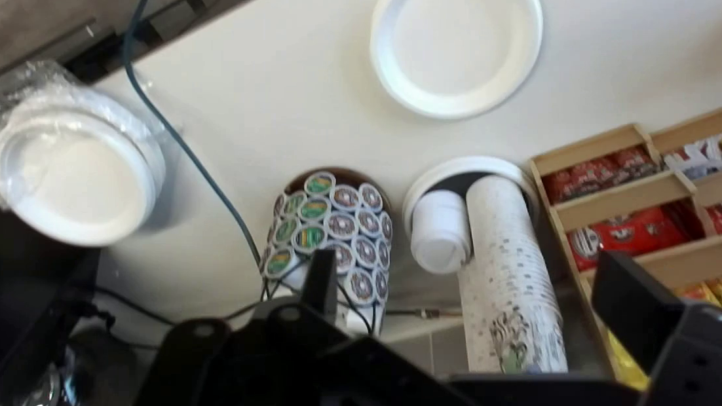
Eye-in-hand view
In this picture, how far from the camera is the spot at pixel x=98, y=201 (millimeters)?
752 mm

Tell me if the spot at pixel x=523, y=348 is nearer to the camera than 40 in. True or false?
true

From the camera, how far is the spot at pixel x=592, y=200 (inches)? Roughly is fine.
25 in

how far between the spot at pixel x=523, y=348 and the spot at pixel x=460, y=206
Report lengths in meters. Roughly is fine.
0.28 m

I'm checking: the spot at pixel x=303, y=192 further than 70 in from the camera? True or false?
false

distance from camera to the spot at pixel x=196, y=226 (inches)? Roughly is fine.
34 in

